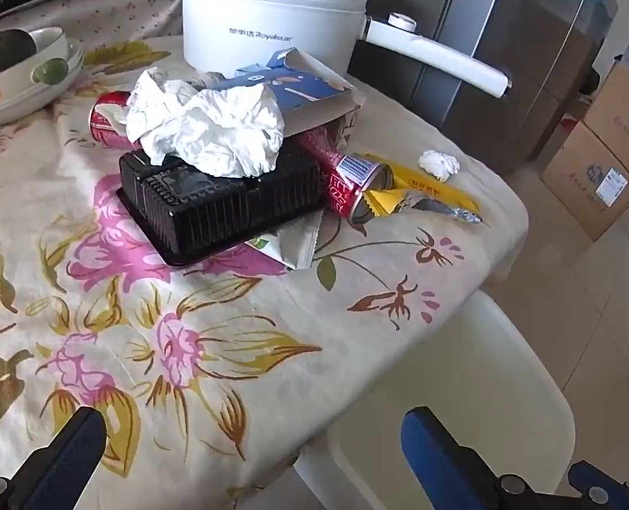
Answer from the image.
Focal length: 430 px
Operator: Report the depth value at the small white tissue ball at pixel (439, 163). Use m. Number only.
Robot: 0.341
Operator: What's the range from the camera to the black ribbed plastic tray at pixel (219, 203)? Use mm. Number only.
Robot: 188
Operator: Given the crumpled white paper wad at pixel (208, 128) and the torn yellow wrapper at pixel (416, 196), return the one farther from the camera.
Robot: torn yellow wrapper
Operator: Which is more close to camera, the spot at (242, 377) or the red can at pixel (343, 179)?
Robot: spot at (242, 377)
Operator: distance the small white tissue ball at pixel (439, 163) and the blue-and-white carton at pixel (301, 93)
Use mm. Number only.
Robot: 167
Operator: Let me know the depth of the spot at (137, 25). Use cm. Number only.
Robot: 45.6
